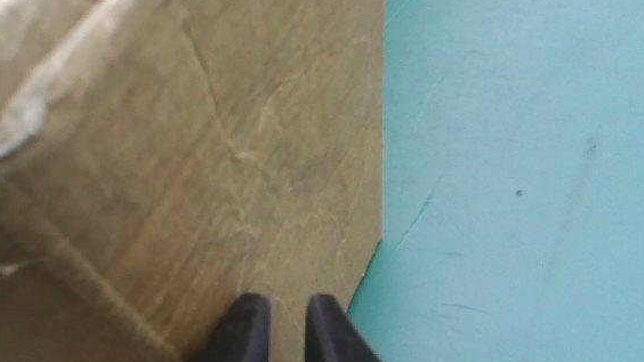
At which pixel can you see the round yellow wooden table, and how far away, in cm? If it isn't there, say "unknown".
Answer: unknown
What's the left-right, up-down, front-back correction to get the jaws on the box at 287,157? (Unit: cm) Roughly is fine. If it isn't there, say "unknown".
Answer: right by 0 centimeters, up by 4 centimeters, forward by 1 centimeter
